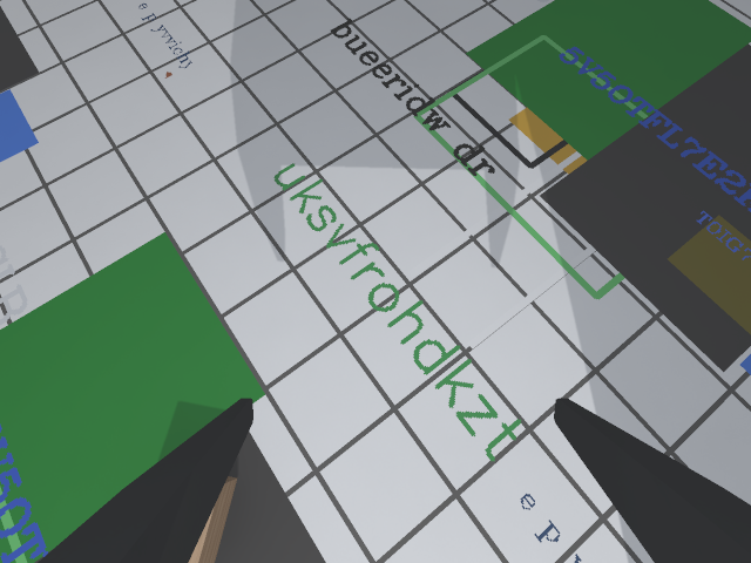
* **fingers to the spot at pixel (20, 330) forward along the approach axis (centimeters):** 6
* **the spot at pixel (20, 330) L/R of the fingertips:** left
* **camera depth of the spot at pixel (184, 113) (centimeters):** 21
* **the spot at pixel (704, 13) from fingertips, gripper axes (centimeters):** right 20; up 18; forward 16
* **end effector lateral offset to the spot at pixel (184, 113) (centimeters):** left 11
